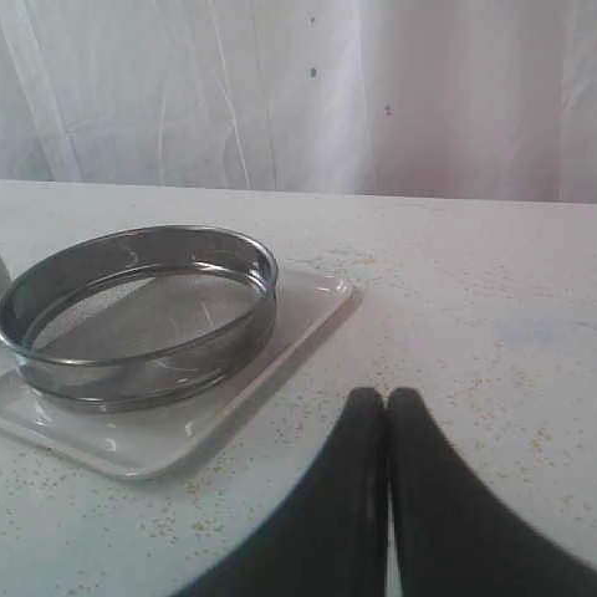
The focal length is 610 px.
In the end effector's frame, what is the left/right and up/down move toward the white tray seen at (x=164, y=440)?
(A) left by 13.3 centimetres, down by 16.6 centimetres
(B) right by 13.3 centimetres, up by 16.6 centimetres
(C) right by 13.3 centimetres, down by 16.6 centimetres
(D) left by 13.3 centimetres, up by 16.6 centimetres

A

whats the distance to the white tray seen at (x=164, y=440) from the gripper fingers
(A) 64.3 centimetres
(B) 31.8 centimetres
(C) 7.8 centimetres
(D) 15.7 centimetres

B

